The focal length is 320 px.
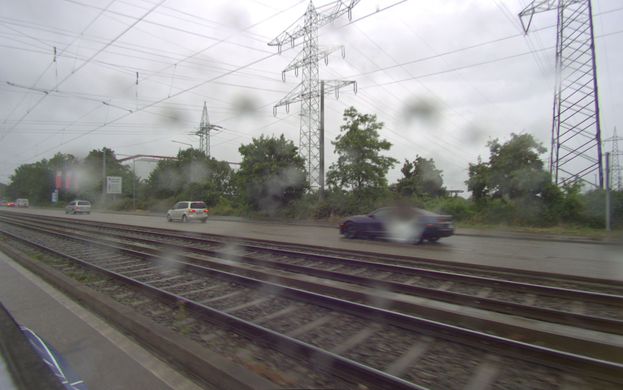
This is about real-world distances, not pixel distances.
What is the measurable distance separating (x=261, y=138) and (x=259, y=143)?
2.12 feet

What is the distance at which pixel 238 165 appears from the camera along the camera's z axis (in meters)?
32.4

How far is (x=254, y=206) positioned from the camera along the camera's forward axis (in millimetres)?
32337

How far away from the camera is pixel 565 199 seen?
61.3ft

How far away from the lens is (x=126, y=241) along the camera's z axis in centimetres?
1345

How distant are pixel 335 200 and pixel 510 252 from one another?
57.6 feet

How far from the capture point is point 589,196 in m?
18.2

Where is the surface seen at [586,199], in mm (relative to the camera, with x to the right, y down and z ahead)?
(15694, 288, 18178)

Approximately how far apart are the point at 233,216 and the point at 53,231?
57.4 ft

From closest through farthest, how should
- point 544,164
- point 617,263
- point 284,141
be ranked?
point 617,263, point 544,164, point 284,141

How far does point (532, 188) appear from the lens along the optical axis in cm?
1794

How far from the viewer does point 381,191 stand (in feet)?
90.2

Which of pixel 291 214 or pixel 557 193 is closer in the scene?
pixel 557 193

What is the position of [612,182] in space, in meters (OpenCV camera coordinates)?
(15.43, -0.58, 16.33)

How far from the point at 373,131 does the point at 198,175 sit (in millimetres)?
36177

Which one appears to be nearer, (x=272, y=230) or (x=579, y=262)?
(x=579, y=262)

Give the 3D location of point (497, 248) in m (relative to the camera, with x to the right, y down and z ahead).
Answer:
(6.68, 1.85, 11.34)

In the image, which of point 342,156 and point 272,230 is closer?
point 272,230

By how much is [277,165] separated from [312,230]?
1110 cm

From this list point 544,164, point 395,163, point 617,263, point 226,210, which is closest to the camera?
point 617,263

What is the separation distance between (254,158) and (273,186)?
3259 millimetres

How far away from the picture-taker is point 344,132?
28.1m

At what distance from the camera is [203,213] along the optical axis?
934 inches
